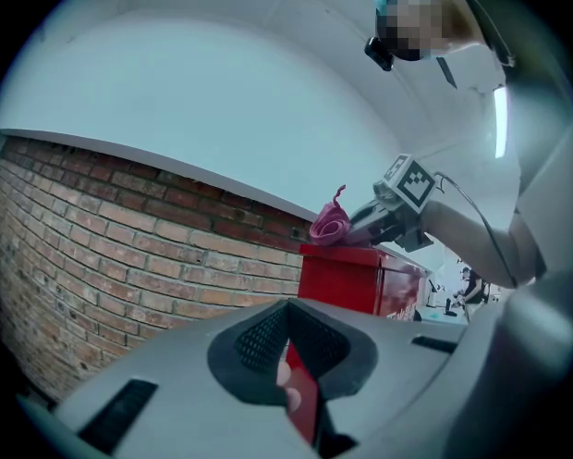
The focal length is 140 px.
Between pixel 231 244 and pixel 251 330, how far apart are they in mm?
428

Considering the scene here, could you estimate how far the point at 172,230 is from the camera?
1.203 ft

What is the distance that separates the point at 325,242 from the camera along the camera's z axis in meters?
0.240

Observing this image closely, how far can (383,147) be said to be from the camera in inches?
40.72

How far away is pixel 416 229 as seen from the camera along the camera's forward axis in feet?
0.612

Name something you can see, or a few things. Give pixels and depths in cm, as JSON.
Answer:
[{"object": "cloth", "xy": [328, 224], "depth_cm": 23.0}, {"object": "box", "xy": [357, 280], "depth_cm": 19.5}]

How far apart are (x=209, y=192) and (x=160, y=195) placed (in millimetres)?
165

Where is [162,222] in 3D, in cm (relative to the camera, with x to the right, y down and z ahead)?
(-38.8, -2.2, 35.2)

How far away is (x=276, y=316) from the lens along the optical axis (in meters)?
0.090

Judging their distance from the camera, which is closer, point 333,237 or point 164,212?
point 333,237

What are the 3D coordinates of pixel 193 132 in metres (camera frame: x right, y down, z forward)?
(-0.267, -0.277, 0.310)

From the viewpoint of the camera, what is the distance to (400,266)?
0.202 m

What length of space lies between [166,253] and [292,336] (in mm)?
450

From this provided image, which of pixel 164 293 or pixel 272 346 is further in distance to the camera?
pixel 164 293

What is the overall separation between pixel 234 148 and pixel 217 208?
0.673 ft

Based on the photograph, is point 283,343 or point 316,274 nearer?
point 283,343

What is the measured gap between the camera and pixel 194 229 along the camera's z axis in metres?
0.404

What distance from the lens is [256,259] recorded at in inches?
19.57
